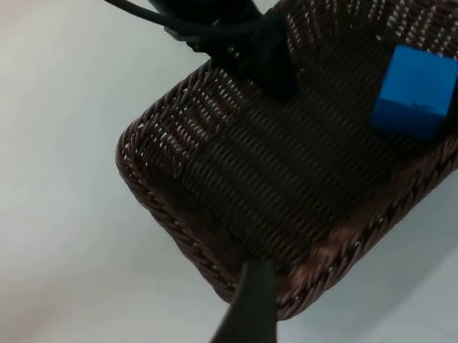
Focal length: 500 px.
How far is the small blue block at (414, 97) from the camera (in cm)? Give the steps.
Physical size ≈ 7.1 cm
Endpoints: (404, 134), (427, 52)
Size in the image = sqrt((427 - 404)^2 + (134 - 52)^2) = 85 px
Distance = focal length * physical size / size in the image = 500 * 7.1 / 85 = 41.8 cm
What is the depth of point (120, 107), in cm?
49.7
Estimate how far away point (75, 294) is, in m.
0.432
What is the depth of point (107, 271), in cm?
43.8
